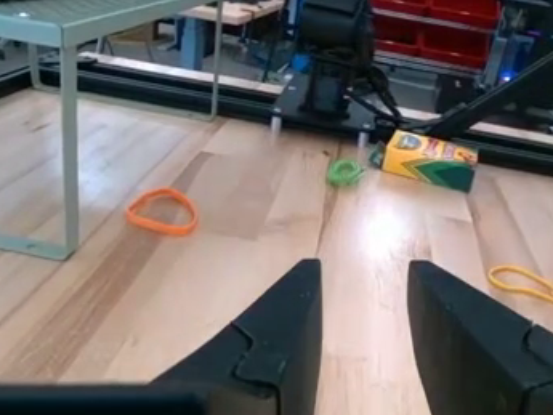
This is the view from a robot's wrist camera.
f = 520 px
The camera depth at the surface at 162,172 is 0.493 m.
As far as I can tell, the surface at 24,189 is 0.434 m from the camera.
Comparing the surface at 135,125 and the surface at 430,290, the smaller distance from the camera belongs to the surface at 430,290.
The distance from the camera to the surface at 93,145 exceeds that to the surface at 444,319 by 0.448 m.
Along the camera's viewing axis, the surface at 438,63 is 3.644 m out.
